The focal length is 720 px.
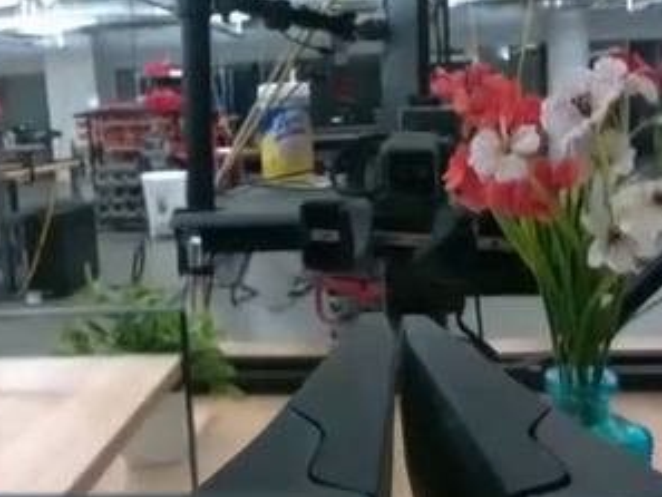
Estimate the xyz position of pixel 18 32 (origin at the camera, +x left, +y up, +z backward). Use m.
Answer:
(1.879, 1.302, -4.274)

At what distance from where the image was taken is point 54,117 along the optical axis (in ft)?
14.313

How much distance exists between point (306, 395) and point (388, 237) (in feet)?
1.736

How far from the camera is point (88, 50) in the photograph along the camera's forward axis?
4.331 meters

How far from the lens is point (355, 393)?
78 millimetres

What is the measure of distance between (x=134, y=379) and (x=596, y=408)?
0.293 m

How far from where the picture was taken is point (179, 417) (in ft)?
2.148

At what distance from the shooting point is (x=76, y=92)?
14.301 ft

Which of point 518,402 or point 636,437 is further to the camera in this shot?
point 636,437

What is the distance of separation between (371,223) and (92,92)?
4170mm

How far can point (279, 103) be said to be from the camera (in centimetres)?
146.5

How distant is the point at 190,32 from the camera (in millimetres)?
1037

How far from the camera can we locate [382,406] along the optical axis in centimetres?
7.5

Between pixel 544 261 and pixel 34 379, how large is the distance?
328 millimetres

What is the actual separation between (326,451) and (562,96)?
0.375 metres

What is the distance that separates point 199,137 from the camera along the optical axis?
1.107 meters

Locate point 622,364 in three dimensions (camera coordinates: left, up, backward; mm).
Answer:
(-312, -123, -775)

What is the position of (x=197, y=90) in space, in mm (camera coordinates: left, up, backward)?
(200, 237, -1071)

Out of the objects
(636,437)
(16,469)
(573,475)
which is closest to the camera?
(573,475)

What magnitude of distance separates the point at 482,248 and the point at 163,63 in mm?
4125

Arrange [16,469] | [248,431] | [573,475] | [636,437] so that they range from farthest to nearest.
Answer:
[248,431] > [636,437] > [16,469] > [573,475]

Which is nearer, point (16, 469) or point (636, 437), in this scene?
point (16, 469)

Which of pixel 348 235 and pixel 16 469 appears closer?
pixel 16 469
